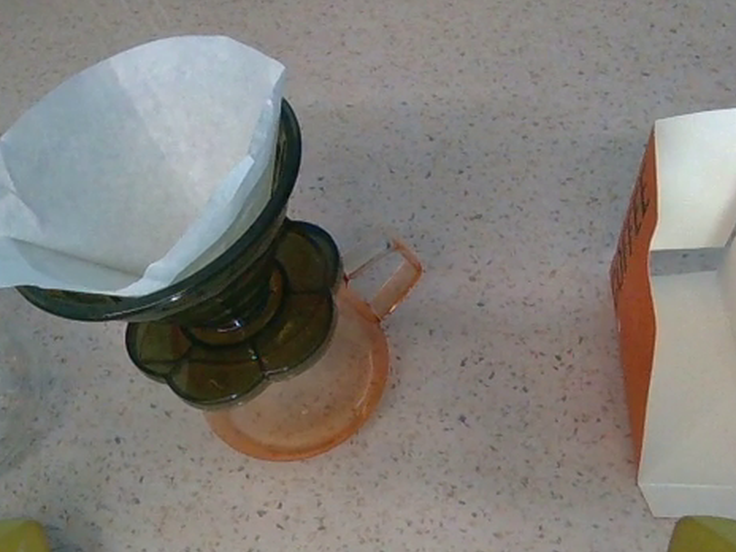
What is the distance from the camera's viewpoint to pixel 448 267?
0.36 m

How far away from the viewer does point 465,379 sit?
321 millimetres

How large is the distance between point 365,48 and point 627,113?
0.20m

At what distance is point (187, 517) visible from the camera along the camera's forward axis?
304 millimetres

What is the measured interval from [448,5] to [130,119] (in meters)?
0.35

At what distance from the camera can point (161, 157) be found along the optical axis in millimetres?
237

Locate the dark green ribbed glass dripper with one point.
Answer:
[233,322]

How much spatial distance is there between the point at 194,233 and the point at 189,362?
0.10m

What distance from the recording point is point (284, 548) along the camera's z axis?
288 mm

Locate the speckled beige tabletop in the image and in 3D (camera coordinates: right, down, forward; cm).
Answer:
(503, 124), at (8.9, -9.9, 41.8)

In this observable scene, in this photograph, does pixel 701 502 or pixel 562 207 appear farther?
pixel 562 207

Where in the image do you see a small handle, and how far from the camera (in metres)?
[406,278], 0.314 metres

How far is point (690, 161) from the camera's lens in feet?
0.87

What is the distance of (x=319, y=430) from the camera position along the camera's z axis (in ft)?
1.02

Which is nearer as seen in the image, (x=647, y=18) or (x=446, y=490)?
(x=446, y=490)

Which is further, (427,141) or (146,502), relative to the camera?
(427,141)

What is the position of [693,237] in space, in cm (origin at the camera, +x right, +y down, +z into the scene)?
(16.0, -1.9, 31.1)

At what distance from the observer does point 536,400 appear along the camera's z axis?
0.31 m

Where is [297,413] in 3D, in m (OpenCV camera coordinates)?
(-0.037, 0.072, 0.319)

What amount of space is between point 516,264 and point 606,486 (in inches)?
5.11
